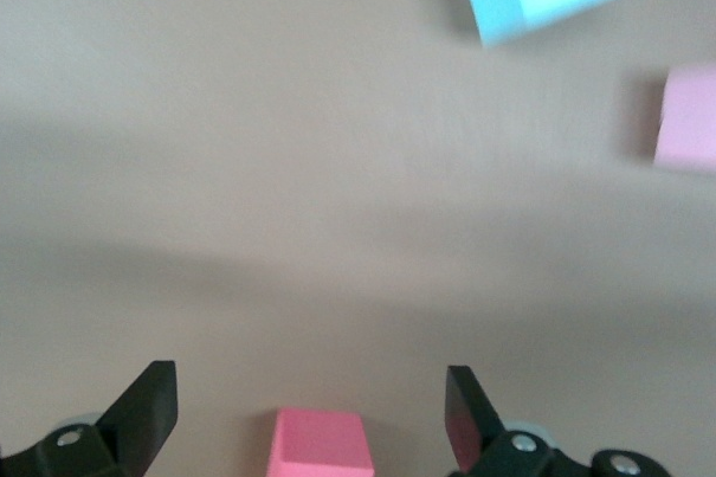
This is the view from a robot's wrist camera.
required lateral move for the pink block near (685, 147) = right
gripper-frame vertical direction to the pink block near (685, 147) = up
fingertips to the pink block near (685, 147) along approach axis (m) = 0.151
